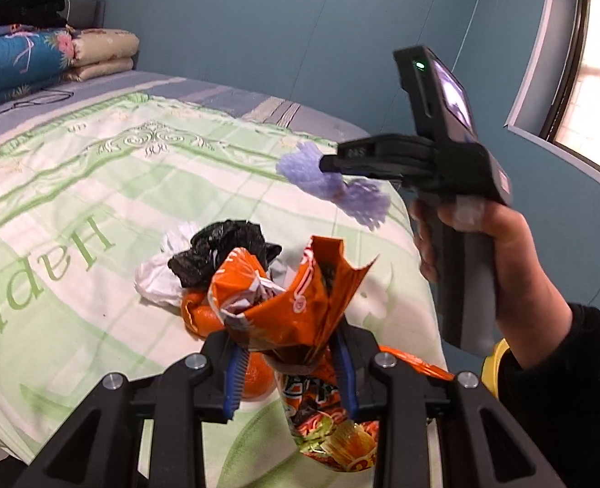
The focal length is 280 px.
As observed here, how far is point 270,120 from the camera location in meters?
1.06

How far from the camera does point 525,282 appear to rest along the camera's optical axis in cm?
13.9

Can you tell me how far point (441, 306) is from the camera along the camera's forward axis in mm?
176

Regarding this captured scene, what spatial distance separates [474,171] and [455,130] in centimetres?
3.8

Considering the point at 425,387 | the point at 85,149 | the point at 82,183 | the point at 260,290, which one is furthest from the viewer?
the point at 85,149

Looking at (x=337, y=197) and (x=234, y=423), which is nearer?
(x=234, y=423)

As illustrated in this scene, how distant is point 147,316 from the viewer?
22.7 cm

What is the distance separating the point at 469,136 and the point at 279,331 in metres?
0.18

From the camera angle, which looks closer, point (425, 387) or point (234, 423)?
point (425, 387)

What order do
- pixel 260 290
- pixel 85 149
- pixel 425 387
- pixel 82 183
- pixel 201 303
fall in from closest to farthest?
pixel 425 387
pixel 260 290
pixel 201 303
pixel 82 183
pixel 85 149

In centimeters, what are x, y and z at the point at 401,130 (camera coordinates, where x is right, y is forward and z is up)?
(64.5, 157.5, 70.7)

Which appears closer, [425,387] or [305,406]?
[425,387]

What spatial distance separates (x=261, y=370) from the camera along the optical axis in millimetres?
205

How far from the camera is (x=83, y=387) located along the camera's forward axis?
15.2cm

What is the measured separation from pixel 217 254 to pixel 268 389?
0.12m

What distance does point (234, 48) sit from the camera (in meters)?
1.41

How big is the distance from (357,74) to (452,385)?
174.4cm

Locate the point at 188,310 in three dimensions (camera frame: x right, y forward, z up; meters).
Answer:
(-0.097, 0.226, -0.059)

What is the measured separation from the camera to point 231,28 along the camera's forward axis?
4.383 ft

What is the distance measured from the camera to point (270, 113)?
116.2 cm

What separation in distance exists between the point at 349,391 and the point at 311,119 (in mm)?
1377

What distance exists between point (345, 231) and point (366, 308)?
159mm

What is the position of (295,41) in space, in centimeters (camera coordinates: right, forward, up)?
(-1.6, 135.9, 121.3)
